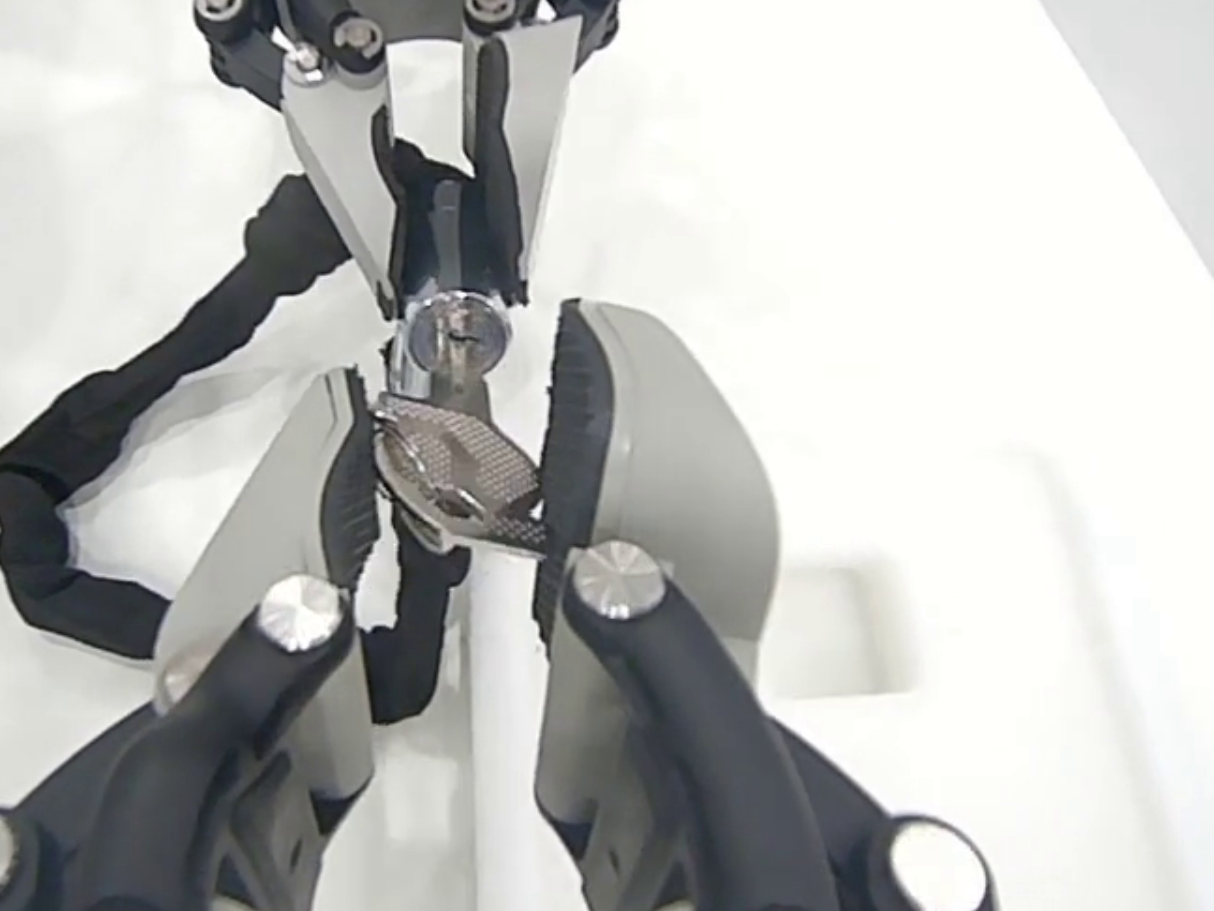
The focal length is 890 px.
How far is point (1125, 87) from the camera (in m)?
1.26
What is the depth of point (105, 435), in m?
0.31
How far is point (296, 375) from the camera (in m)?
0.33
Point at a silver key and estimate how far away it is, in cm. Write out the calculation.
Position in the image: (454, 486)
Edges: (441, 540), (475, 417)
Size in the image = √((475 - 441)² + (540 - 417)²) = 128 px
Actual size ≈ 2.0 cm
Distance = focal length · actual size / size in the image = 890 · 2.0 / 128 = 13.9 cm
